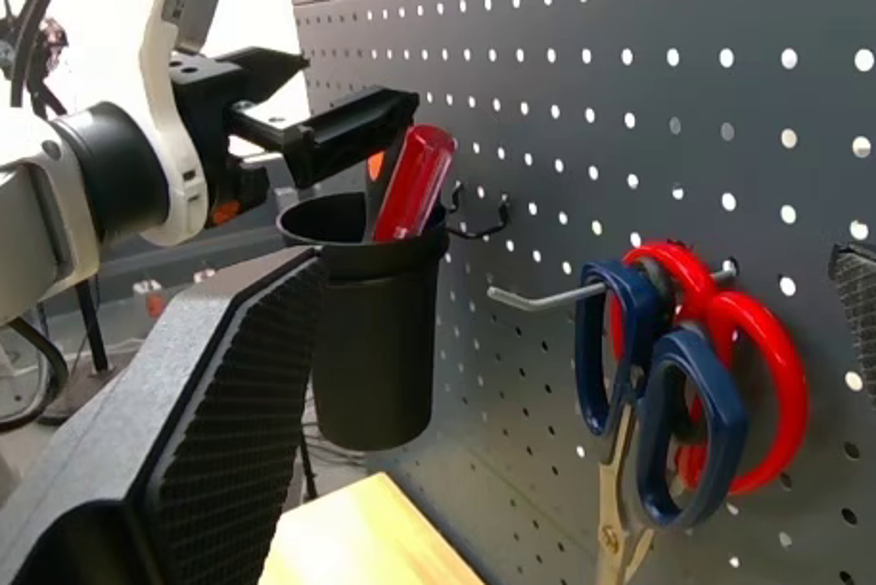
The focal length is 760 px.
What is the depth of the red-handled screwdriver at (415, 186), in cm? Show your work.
Actual size ≈ 2.4 cm
Endpoints: (390, 178), (439, 195)
Size in the image = √((439 − 390)² + (195 − 178)²) = 52 px
Distance from the camera = focal length × actual size ÷ size in the image = 760 × 2.4 ÷ 52 = 35.1 cm
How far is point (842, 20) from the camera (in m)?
0.196
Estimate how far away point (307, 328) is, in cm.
9.6
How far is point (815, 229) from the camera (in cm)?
21.7
